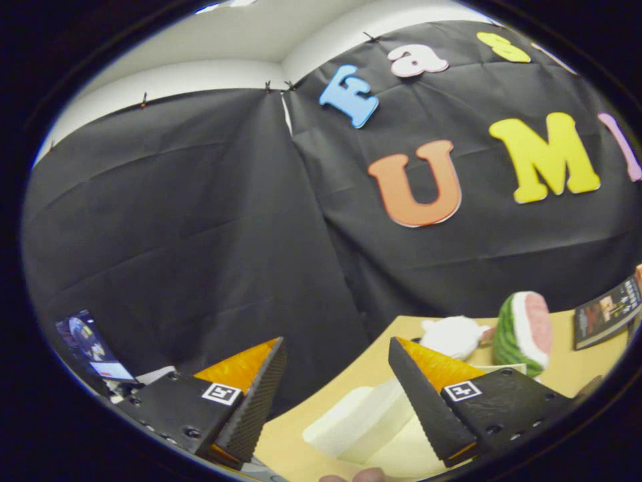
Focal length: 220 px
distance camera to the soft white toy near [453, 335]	37.7 centimeters
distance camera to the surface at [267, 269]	77.6 centimeters
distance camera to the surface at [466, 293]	61.2 centimeters
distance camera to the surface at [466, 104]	44.8 centimeters
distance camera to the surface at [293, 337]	77.7 centimeters
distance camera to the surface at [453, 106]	48.6 centimeters
